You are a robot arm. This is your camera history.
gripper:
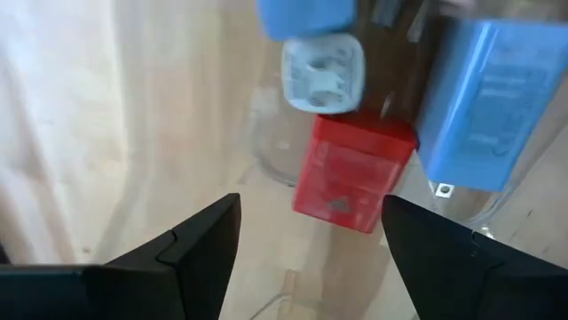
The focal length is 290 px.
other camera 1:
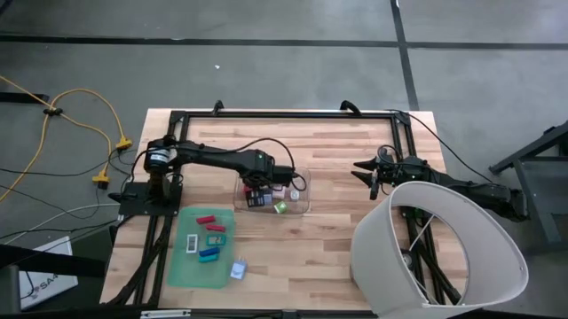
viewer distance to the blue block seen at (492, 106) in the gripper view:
9 cm
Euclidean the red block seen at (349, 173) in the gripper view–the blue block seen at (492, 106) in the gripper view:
6 cm
